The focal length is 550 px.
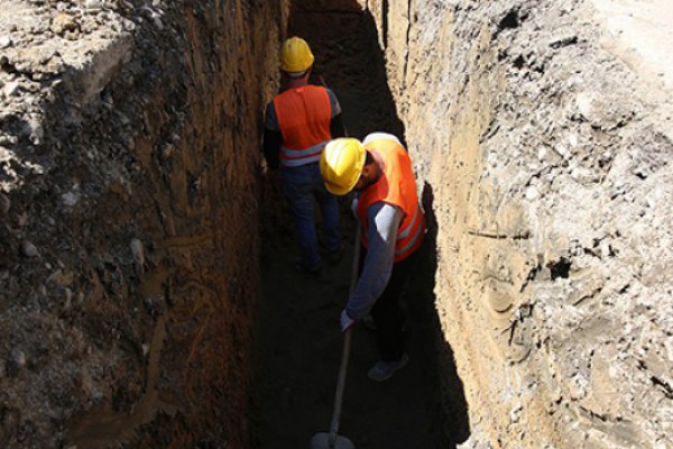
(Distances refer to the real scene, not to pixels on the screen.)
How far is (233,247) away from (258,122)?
1495 mm

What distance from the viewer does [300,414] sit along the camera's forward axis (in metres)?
3.69

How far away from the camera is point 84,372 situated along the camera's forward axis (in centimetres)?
172

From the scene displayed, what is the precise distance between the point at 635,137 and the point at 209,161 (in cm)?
199

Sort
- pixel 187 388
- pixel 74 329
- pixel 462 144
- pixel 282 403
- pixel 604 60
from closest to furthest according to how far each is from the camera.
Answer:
pixel 74 329 → pixel 604 60 → pixel 187 388 → pixel 462 144 → pixel 282 403

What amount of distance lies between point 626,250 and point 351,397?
256 centimetres

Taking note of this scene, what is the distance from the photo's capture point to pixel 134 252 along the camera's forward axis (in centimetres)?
203

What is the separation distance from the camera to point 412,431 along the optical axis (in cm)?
349

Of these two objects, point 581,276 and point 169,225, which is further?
point 169,225

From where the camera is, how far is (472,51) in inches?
117

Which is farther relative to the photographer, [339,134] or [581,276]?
[339,134]

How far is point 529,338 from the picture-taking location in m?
2.12

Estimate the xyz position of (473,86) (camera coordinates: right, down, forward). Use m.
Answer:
(0.73, -0.73, 2.89)

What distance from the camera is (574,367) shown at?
182 centimetres

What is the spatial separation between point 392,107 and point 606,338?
4374 millimetres

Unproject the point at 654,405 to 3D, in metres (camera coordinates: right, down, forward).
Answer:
(0.85, 0.49, 1.47)

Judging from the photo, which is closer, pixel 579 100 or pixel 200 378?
pixel 579 100

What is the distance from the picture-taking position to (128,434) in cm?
192

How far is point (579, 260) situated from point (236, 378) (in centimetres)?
209

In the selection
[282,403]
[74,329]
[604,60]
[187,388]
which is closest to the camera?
[74,329]

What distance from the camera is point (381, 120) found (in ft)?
20.1

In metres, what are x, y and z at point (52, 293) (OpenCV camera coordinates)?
(-0.84, 0.20, 1.61)

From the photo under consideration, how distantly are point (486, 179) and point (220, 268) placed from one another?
1.47m
